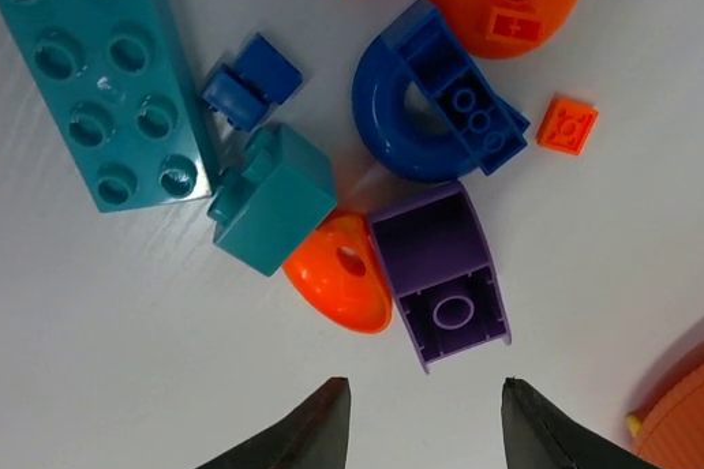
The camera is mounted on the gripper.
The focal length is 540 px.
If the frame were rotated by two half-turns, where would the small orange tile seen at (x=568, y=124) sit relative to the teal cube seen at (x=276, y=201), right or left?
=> right
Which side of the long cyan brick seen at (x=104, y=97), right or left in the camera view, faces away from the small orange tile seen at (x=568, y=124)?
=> left
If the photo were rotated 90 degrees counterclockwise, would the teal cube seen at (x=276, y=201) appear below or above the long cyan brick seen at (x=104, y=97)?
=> above
